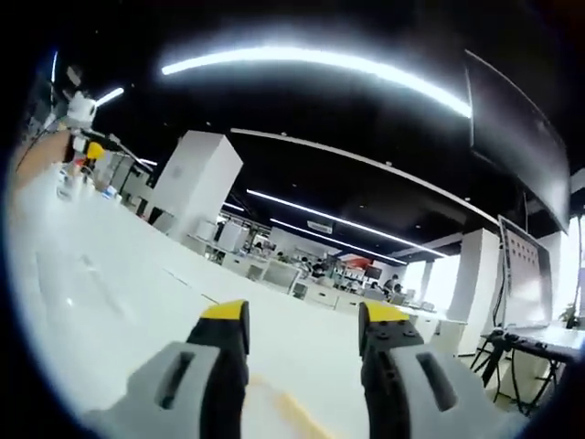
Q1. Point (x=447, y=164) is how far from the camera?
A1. Approximately 223.5 cm.

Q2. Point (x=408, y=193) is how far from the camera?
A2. Approximately 323.9 cm.

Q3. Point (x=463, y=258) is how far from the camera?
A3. Approximately 324.3 cm.

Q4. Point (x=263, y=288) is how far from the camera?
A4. Approximately 96.2 cm.

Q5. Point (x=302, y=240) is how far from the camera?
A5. Approximately 501.2 cm.

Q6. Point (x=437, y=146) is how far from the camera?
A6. Approximately 206.4 cm.

